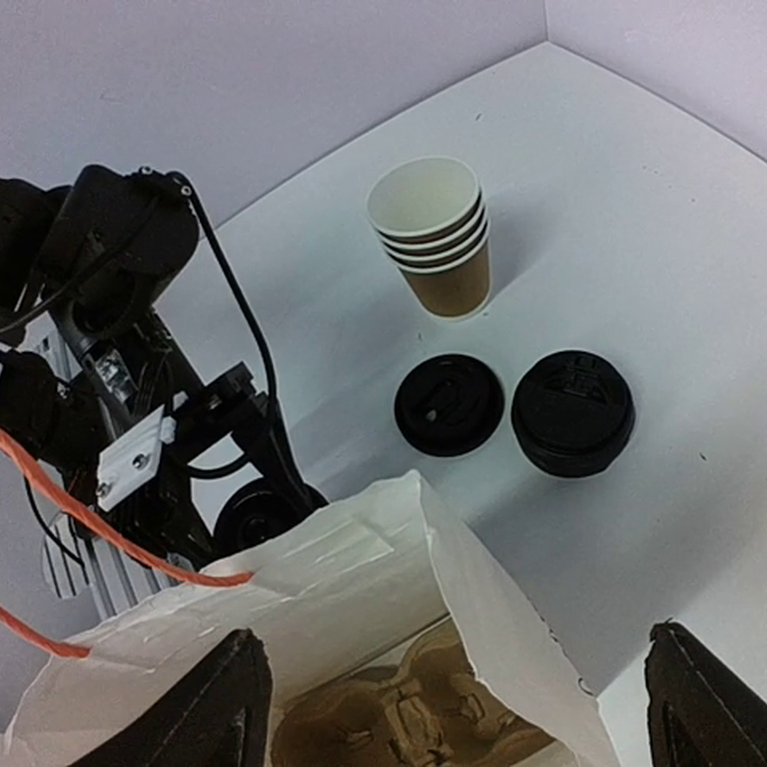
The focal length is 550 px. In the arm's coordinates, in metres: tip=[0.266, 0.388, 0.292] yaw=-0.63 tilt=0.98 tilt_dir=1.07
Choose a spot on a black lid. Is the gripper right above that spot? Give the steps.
Black lid: at (572, 414)
Going straight down, the gripper lands at: (535, 660)
Offset right in the picture ≈ 0.038 m
Offset up in the picture ≈ 0.166 m
Picture right, in the arm's axes = (cos(yaw), sin(yaw)) = (cos(-0.63), sin(-0.63)) = (0.808, -0.589)
Picture up, in the arm's axes = (-sin(yaw), cos(yaw)) = (0.589, 0.808)
Move = offset right * picture right + offset up * picture up = 0.038 * (0.808, -0.589) + 0.166 * (0.589, 0.808) = (0.128, 0.112) m
New position = tip + move = (0.266, 0.388) + (0.128, 0.112) = (0.394, 0.500) m
Distance to move = sqrt(0.128^2 + 0.112^2) = 0.170 m
Lined up (within 0.02 m)? 0.170 >= 0.02, so no
